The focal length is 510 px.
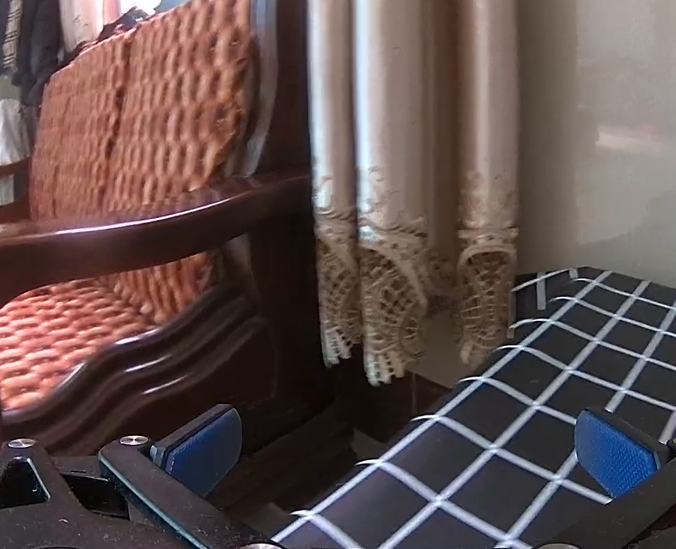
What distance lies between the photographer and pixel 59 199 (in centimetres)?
124.9

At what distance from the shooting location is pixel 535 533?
0.621 feet

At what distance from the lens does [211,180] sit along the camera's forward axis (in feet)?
2.028

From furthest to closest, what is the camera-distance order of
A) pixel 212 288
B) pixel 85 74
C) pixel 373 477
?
pixel 85 74 → pixel 212 288 → pixel 373 477

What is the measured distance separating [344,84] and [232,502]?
0.519 metres

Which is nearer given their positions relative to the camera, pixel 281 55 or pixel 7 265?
pixel 7 265

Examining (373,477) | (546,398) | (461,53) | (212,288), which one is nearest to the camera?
(373,477)

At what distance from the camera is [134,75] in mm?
861

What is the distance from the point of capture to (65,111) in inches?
49.93

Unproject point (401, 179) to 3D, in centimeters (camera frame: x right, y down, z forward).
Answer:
(5.7, -8.8, 46.2)

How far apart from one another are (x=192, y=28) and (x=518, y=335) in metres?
0.630

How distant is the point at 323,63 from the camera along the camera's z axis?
45.5 centimetres

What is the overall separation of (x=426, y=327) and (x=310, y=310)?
16.5 centimetres

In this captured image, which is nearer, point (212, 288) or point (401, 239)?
point (401, 239)

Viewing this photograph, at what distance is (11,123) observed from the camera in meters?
1.683

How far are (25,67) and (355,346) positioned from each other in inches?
68.27

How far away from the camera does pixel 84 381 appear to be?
1.687ft

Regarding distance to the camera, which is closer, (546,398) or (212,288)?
(546,398)

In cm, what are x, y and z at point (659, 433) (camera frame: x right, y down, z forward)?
(17.6, 8.9, 23.1)

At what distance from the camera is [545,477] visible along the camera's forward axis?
8.63 inches

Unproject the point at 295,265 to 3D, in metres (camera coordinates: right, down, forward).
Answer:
(-0.051, -0.011, 0.610)

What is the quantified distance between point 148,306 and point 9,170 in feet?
4.623

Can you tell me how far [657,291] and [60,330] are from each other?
2.631ft
